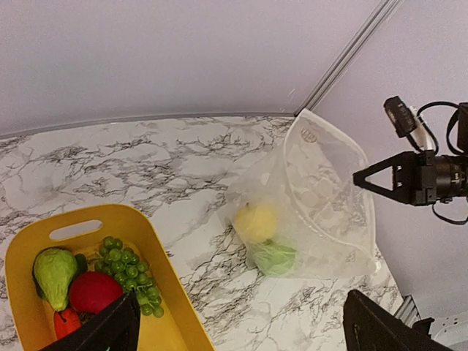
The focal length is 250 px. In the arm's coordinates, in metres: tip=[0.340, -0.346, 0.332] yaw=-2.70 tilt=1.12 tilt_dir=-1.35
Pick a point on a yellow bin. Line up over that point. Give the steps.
Yellow bin: pixel (179, 332)
Spot straight below the gripper: (157, 326)
Error right in the picture ≈ 0.034 m
Error up in the picture ≈ -0.005 m
Picture right, in the arm's axes = (cos(yaw), sin(yaw)) = (cos(-2.70), sin(-2.70)) = (-0.904, -0.427)
Picture up, in the arm's axes = (-sin(yaw), cos(yaw)) = (0.427, -0.904)
Move = error right · picture right + error up · picture up = 0.034 · (-0.904, -0.427) + (-0.005) · (0.427, -0.904) = (-0.033, -0.010) m
Target = tip + move = (0.340, -0.346) + (-0.033, -0.010) = (0.307, -0.356) m
Length of the move = √((-0.033)² + (-0.010)²) = 0.034 m
Lined up already (within 0.02 m)? 0.034 ≥ 0.02, so no
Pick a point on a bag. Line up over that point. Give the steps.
Bag: pixel (306, 173)
Spot straight below the gripper: (157, 326)
Error right in the picture ≈ 0.145 m
Error up in the picture ≈ 0.190 m
Picture right, in the arm's axes = (cos(yaw), sin(yaw)) = (cos(-2.70), sin(-2.70)) = (-0.904, -0.427)
Picture up, in the arm's axes = (-sin(yaw), cos(yaw)) = (0.427, -0.904)
Move = error right · picture right + error up · picture up = 0.145 · (-0.904, -0.427) + 0.190 · (0.427, -0.904) = (-0.050, -0.234) m
Target = tip + move = (0.340, -0.346) + (-0.050, -0.234) = (0.290, -0.580) m
Length of the move = √((-0.050)² + (-0.234)²) = 0.239 m
Lined up already (within 0.02 m)? 0.239 ≥ 0.02, so no
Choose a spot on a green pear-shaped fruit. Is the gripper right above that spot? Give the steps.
Green pear-shaped fruit: pixel (55, 266)
Spot straight below the gripper: (157, 326)
Error right in the picture ≈ -0.157 m
Error up in the picture ≈ 0.049 m
Picture right, in the arm's axes = (cos(yaw), sin(yaw)) = (cos(-2.70), sin(-2.70)) = (-0.904, -0.427)
Picture up, in the arm's axes = (-sin(yaw), cos(yaw)) = (0.427, -0.904)
Move = error right · picture right + error up · picture up = -0.157 · (-0.904, -0.427) + 0.049 · (0.427, -0.904) = (0.163, 0.023) m
Target = tip + move = (0.340, -0.346) + (0.163, 0.023) = (0.503, -0.323) m
Length of the move = √(0.163² + 0.023²) = 0.165 m
Lined up (within 0.02 m)? 0.165 ≥ 0.02, so no
